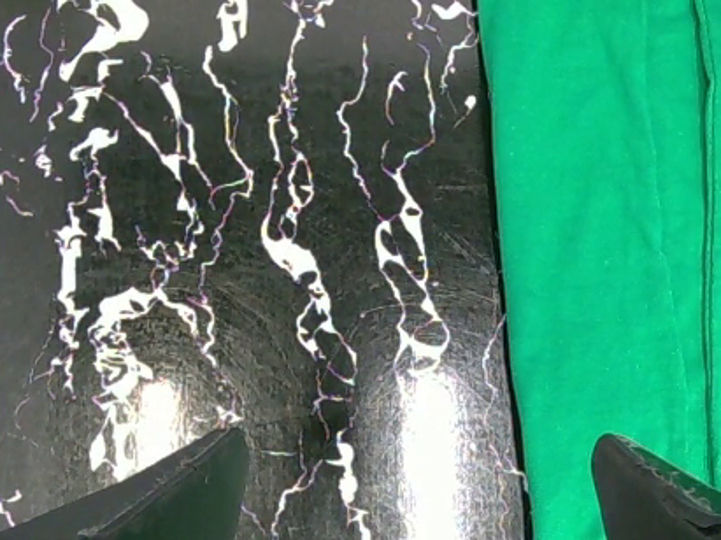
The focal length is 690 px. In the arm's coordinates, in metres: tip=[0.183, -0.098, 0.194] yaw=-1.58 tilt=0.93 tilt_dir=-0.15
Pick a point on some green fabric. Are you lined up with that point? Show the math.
Green fabric: at (685, 88)
Spot straight below the gripper: (351, 424)
Error right in the picture ~ 0.173 m
Error up in the picture ~ 0.183 m
Picture right, in the arm's axes = (cos(yaw), sin(yaw)) = (cos(-1.58), sin(-1.58)) = (-0.009, -1.000)
Picture up, in the arm's axes = (-sin(yaw), cos(yaw)) = (1.000, -0.009)
Move = error right * picture right + error up * picture up = 0.173 * (-0.009, -1.000) + 0.183 * (1.000, -0.009) = (0.181, -0.175) m
Target = tip + move = (0.183, -0.098) + (0.181, -0.175) = (0.364, -0.273) m
Length of the move = sqrt(0.181**2 + (-0.175)**2) = 0.252 m
Lined up (within 0.02 m)? 0.252 >= 0.02, so no
